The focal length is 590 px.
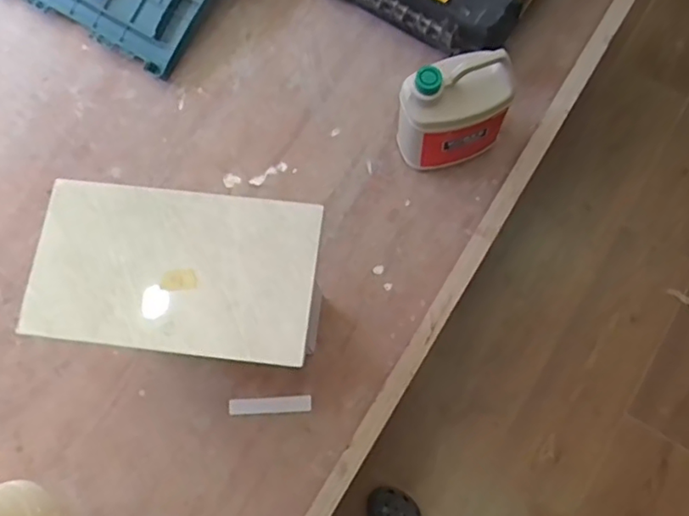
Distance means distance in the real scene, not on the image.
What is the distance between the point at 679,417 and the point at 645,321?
0.715 feet

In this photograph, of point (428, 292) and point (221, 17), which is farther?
point (221, 17)

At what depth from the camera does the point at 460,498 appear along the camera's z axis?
1.266m

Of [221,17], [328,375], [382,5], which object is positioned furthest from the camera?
[221,17]

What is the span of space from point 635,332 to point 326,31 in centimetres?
90.3

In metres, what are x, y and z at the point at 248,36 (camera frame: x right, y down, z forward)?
(-0.192, -0.440, 1.181)

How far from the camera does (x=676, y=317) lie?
1.281 metres

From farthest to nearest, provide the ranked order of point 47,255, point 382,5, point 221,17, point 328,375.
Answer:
point 221,17 → point 382,5 → point 328,375 → point 47,255

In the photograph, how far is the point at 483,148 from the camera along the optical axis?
1034mm

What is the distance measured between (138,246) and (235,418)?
383mm

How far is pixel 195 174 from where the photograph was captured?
43.16 inches

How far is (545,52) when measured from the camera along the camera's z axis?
1.120 metres

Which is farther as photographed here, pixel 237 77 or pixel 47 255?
pixel 237 77

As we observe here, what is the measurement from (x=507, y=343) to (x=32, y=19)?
1213 millimetres

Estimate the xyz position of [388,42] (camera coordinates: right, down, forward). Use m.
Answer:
(0.085, -0.418, 1.151)

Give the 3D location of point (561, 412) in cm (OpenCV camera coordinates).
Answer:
(46.2, 33.0, 126.4)

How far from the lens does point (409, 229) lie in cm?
104.3

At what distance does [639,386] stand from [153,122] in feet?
3.740

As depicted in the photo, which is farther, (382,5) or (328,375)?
(382,5)

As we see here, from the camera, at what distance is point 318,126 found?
3.683 feet

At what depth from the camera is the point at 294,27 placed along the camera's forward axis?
3.868 feet

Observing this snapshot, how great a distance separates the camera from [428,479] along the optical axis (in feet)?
4.204

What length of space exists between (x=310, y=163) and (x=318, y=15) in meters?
0.317
